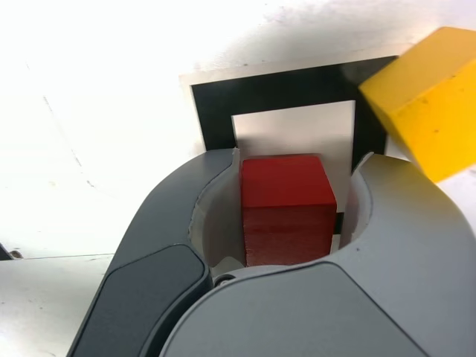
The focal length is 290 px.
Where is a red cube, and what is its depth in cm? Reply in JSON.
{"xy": [288, 200], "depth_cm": 12.2}
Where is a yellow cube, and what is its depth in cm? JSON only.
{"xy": [422, 97], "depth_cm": 10.1}
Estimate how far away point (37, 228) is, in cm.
20.3
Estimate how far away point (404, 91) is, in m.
0.109
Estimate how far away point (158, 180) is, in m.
0.175
